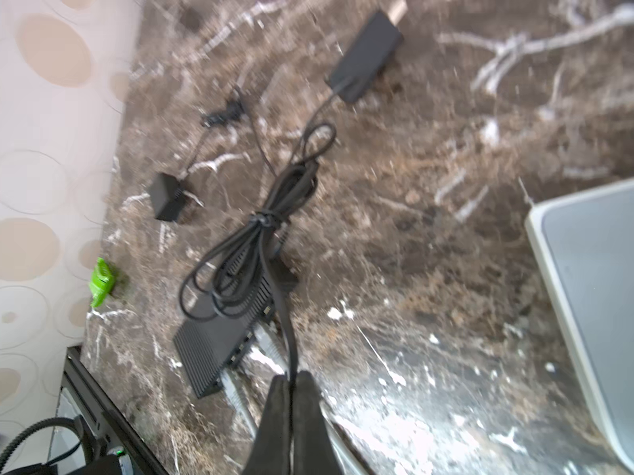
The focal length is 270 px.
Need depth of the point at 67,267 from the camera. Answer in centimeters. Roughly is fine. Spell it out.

forty-eight centimetres

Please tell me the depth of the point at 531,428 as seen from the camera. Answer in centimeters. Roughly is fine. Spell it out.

fourteen centimetres

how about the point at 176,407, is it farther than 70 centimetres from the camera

no

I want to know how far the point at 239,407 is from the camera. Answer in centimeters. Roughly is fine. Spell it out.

twenty-two centimetres

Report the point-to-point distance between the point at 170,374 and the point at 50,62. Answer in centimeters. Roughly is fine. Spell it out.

fifty-five centimetres

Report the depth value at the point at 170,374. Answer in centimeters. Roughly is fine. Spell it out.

thirty-one centimetres

